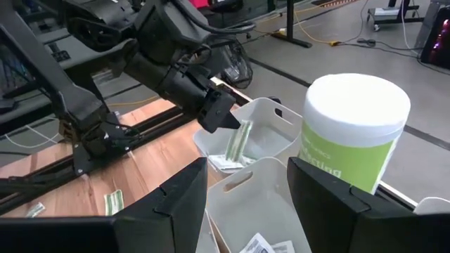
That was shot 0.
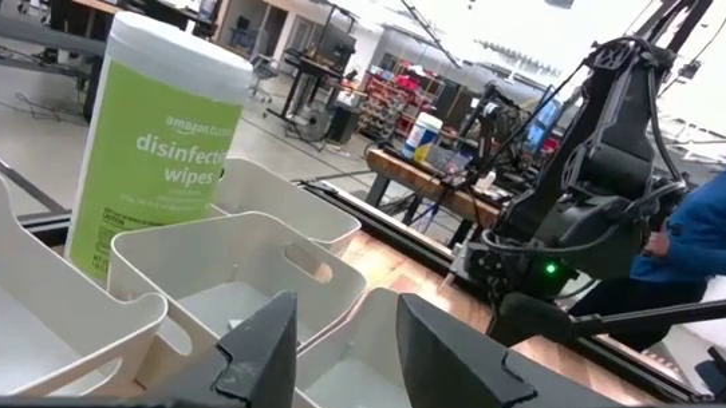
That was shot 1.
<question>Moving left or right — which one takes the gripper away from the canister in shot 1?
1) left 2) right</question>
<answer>2</answer>
